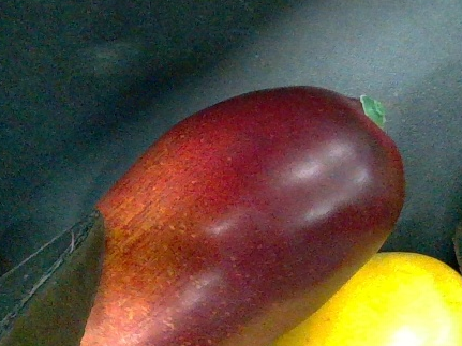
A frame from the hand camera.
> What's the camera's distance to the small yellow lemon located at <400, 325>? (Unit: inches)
4.1
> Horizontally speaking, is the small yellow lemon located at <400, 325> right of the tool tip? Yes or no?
Yes.
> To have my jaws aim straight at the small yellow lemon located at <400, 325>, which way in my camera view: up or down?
down
